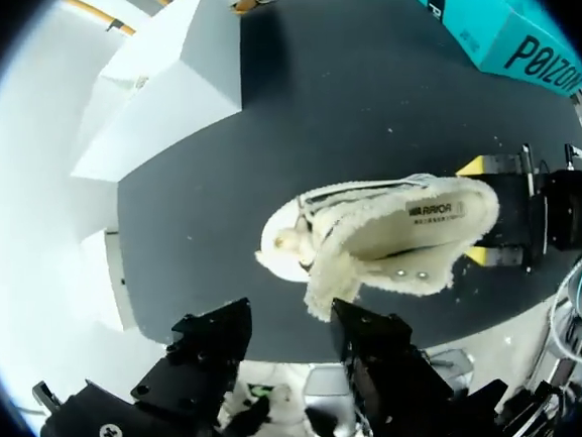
Prompt: I need to know if the spot at pixel x=366, y=121 is closer than 400 millimeters to the camera.
Response: Yep

Prompt: In this picture, how far from the camera is the spot at pixel x=300, y=94, in millimetres? Tell me briefly.
Response: Depth: 258 millimeters.

Prompt: does the camera sit more than 100 millimeters from the spot at pixel x=285, y=129
Response: Yep

Prompt: What is the true 3D distance from the spot at pixel x=254, y=69 to the spot at pixel x=232, y=149, in millimetres? Tell me briefly.
Response: It's about 147 millimeters.

Prompt: distance camera the spot at pixel x=232, y=149
I need it in millimetres. Tell me briefly.
Response: I'd say 287 millimeters.

Prompt: Does the spot at pixel x=414, y=123 or the spot at pixel x=254, y=69 sit farther from the camera? Tell me briefly.
Response: The spot at pixel x=254, y=69 is the farther one.

Prompt: what depth is the spot at pixel x=248, y=246 at
I need it in millimetres. Tell me briefly.
Response: It's 276 millimeters away.

